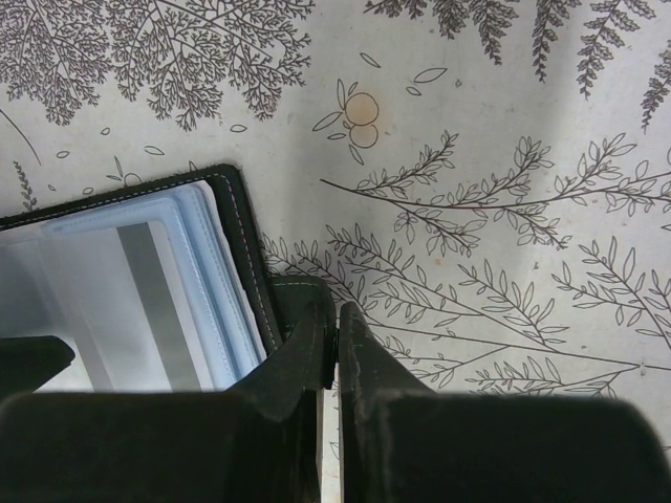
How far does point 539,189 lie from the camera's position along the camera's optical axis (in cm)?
13.4

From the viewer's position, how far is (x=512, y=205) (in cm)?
13.7

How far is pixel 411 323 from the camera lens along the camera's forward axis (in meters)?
0.15

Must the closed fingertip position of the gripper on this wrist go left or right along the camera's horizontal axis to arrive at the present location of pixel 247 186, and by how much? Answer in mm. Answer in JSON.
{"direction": "left", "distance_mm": 28}

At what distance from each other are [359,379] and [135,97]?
12.6 cm

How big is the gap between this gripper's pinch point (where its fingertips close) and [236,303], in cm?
3.4

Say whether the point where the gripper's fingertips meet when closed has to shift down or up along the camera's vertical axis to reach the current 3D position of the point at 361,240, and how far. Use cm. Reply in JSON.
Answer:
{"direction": "up", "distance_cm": 2.4}

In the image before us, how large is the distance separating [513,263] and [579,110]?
4.8 cm

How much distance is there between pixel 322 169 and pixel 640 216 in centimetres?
9.5

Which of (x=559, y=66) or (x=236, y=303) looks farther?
(x=236, y=303)

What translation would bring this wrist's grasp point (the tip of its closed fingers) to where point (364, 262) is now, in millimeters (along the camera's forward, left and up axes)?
(3, -11, 16)

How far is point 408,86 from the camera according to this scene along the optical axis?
13.3 centimetres

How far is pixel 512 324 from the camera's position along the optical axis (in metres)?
0.15

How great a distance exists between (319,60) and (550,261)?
94 mm

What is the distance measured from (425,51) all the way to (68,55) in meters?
0.12

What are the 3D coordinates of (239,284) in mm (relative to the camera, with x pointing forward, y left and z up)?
(156, 33, -11)

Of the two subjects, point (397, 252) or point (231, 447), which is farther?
point (397, 252)

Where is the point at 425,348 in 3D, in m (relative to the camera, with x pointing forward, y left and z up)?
(0.157, -0.031, -0.034)

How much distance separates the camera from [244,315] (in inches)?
6.21

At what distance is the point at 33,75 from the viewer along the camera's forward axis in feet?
0.52

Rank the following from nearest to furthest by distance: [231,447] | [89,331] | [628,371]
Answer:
[231,447], [628,371], [89,331]

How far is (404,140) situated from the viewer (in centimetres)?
13.8

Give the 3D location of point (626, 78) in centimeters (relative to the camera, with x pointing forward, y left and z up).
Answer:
(12.1, -7.8, 4.7)

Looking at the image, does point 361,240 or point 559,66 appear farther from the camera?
point 361,240

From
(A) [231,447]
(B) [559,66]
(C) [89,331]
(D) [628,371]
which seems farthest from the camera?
(C) [89,331]

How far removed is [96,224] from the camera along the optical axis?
16.0cm

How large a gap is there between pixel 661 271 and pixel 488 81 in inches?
3.00
